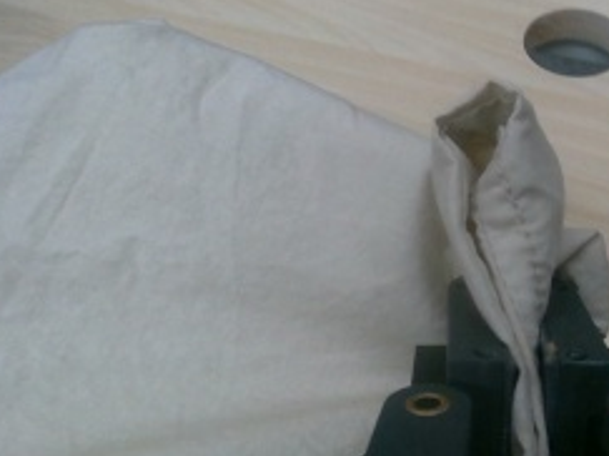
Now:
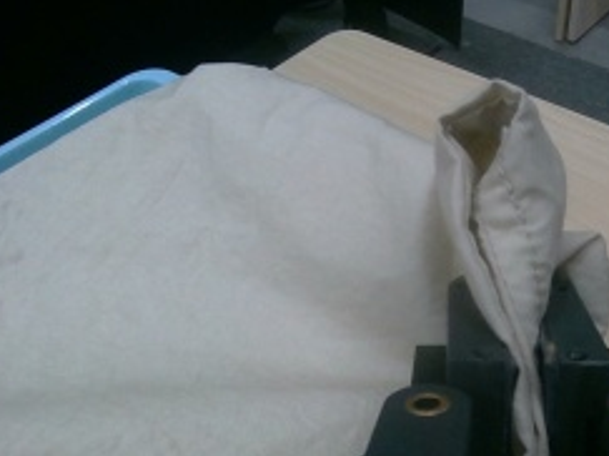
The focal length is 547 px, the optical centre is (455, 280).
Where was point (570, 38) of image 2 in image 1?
out of view
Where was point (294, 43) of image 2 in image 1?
out of view
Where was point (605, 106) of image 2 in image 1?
out of view
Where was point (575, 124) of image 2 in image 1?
out of view
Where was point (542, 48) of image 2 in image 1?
out of view
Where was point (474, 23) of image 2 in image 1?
out of view
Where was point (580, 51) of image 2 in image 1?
out of view
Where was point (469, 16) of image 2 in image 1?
out of view
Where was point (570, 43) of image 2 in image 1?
out of view
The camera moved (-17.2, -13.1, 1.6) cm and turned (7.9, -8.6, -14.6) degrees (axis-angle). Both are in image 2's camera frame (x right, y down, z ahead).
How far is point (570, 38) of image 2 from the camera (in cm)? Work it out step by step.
Same point in image 1: out of view, so can't triangulate
Depth by eye ≈ 168.4 cm
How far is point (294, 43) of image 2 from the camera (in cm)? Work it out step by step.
Same point in image 1: out of view, so can't triangulate
Depth by eye ≈ 154.1 cm
